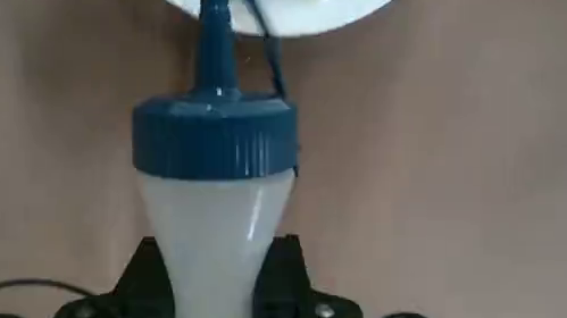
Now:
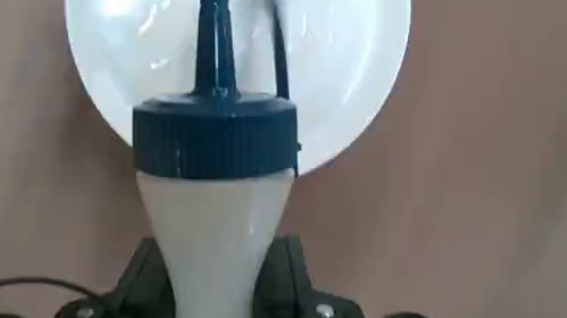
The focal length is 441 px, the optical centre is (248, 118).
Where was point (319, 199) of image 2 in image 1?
[393, 37]
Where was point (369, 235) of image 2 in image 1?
[451, 72]
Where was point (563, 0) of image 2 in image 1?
out of view
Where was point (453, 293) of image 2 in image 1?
[542, 125]
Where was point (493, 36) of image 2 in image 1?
out of view
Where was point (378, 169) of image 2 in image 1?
out of view
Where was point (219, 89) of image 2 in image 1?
on the gripper
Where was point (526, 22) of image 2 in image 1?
out of view
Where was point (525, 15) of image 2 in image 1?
out of view
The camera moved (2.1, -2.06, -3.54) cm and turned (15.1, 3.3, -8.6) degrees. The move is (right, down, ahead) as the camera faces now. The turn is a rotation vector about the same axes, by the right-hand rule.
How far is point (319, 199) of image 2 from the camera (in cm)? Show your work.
Same point in image 1: (393, 37)
Lens distortion: small
Without the rotation = (393, 37) rotated by (-15.1, -3.3, 8.6) degrees = (366, 174)
Parallax in x = 366 − 319 = 47 px
Pixels from centre = 366 − 248 = 118 px
Depth = (focal length × move right − pixels from centre × move ahead) / parallax = (441 × 2.1 − 118 × (-3.54)) / 47 = (926.1 − (-417.72)) / 47 = 1343.82 / 47 = 28.6 cm
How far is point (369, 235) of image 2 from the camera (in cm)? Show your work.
Same point in image 1: (451, 72)
Lens distortion: small
Without the rotation = (451, 72) rotated by (-15.1, -3.3, 8.6) degrees = (420, 217)
Parallax in x = 420 − 369 = 51 px
Pixels from centre = 420 − 248 = 172 px
Depth = (focal length × move right − pixels from centre × move ahead) / parallax = (441 × 2.1 − 172 × (-3.54)) / 51 = (926.1 − (-608.88)) / 51 = 1534.98 / 51 = 30.1 cm
